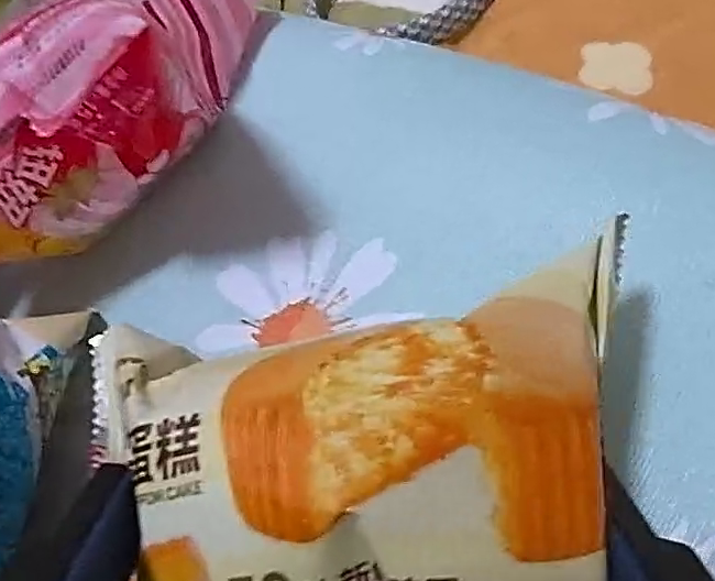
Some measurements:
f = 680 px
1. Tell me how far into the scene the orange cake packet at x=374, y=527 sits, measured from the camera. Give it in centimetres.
About 9.1cm.
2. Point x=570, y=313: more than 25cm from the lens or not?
No.
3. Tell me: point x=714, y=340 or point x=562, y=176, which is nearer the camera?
Point x=714, y=340.
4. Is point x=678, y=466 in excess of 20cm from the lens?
No.
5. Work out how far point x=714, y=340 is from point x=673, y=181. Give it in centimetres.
About 4.1cm.
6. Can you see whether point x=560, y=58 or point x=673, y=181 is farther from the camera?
Point x=560, y=58.
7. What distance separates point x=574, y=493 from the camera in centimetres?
About 8.9cm.
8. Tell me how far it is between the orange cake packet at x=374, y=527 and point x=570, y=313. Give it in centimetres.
About 4.6cm.
